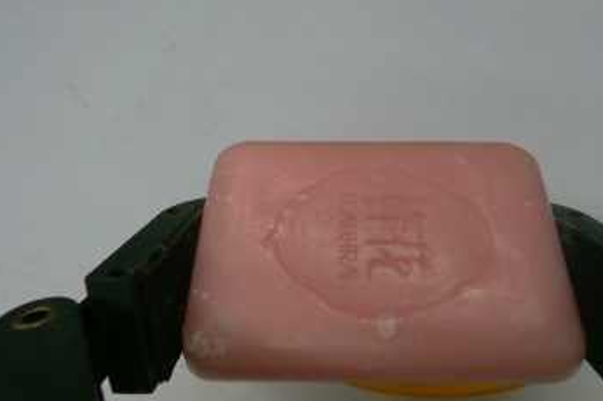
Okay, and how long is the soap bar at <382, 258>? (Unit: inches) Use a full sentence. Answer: The span of the soap bar at <382, 258> along its longest direction is 2.9in.
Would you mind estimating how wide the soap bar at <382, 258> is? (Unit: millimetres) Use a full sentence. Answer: Side to side, the width of the soap bar at <382, 258> is about 49mm.
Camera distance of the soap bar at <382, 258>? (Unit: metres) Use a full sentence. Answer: The soap bar at <382, 258> has a depth from the camera of 0.073m.
